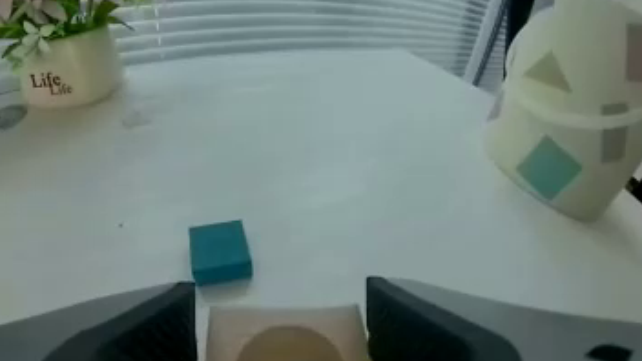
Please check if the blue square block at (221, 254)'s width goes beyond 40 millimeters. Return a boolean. false
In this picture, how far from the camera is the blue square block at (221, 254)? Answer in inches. 5.3 inches
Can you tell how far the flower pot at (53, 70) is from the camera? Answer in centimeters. 22.9 centimeters
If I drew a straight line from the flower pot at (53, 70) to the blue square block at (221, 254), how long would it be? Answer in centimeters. 27.5 centimeters
